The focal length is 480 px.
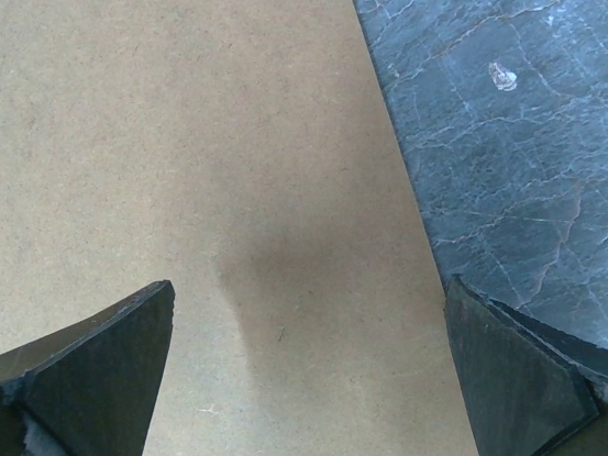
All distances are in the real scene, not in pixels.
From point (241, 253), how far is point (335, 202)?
0.040 meters

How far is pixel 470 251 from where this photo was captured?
5.92 inches

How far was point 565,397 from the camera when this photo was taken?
77mm

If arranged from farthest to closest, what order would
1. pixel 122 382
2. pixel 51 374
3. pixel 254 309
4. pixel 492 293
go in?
pixel 254 309 > pixel 492 293 > pixel 122 382 > pixel 51 374

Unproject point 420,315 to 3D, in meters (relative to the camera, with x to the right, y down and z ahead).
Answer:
(0.038, 0.029, 0.155)

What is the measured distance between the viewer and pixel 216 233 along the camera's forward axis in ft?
0.589

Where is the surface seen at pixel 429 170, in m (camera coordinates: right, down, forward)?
(0.041, -0.019, 0.154)

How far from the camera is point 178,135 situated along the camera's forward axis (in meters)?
0.184

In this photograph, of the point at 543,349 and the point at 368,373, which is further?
the point at 368,373

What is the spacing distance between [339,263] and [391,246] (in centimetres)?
1.9

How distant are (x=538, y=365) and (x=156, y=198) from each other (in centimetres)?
14.8

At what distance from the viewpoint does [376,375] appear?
16.1cm

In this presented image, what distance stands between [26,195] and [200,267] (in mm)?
91

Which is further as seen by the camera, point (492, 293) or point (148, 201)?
point (148, 201)

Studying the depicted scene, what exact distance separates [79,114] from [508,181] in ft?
0.553

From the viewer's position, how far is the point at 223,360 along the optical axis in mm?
179

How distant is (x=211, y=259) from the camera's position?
18.0cm

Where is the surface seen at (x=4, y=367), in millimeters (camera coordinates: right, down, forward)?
(-51, 24, 81)

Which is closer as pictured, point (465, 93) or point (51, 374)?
point (51, 374)

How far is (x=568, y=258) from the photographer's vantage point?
0.142m

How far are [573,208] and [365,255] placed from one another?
0.214 feet

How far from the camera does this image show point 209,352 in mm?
181

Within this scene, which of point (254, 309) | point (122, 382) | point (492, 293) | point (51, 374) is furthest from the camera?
point (254, 309)
